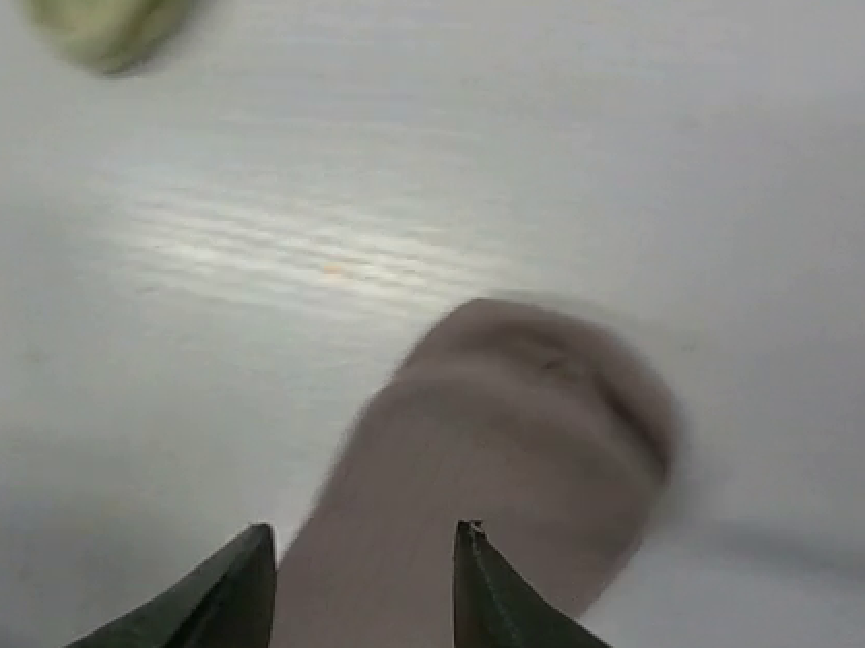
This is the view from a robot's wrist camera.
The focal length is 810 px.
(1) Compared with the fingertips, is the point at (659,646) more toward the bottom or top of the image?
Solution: bottom
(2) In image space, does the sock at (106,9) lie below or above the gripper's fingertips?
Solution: above
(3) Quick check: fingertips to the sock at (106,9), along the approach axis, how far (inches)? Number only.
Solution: 6.3
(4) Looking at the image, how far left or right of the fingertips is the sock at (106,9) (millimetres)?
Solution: 77 left
